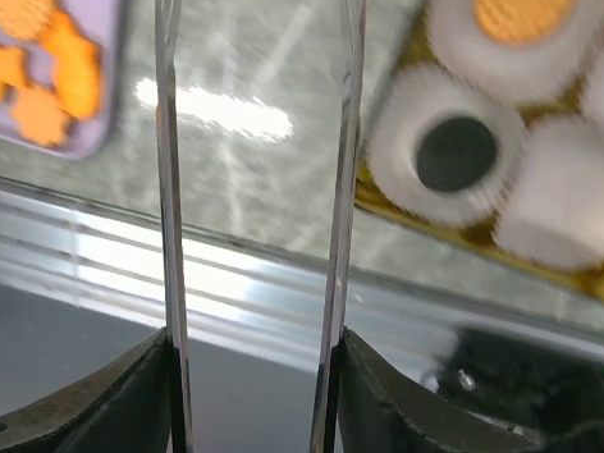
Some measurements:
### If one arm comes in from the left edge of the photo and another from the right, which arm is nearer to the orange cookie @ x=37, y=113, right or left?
left

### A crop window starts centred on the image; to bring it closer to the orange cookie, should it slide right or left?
left

